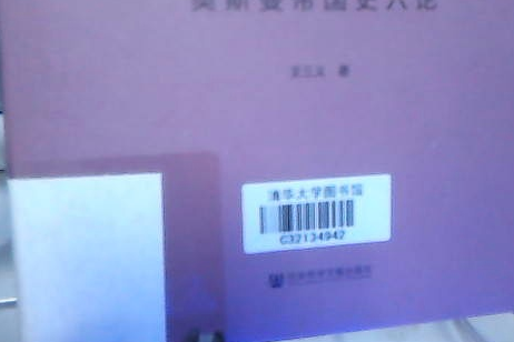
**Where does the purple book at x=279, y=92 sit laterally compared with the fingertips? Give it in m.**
0.015 to the right

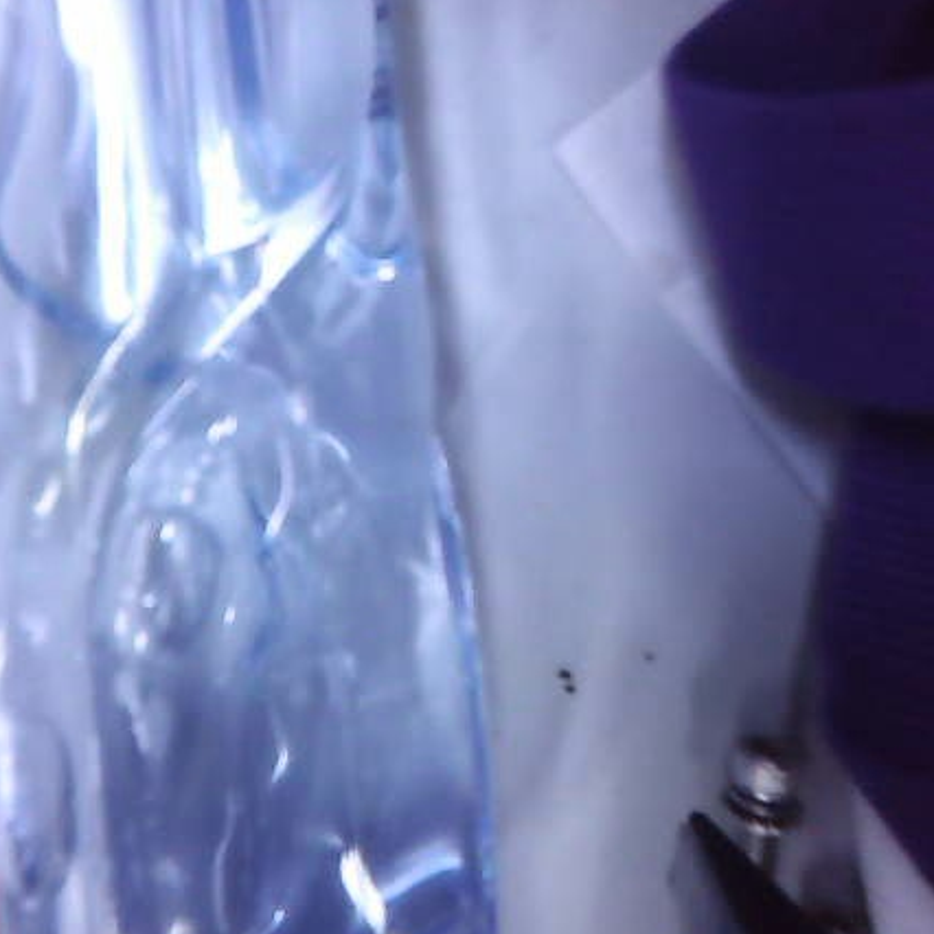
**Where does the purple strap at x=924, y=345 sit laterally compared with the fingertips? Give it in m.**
0.061 to the right

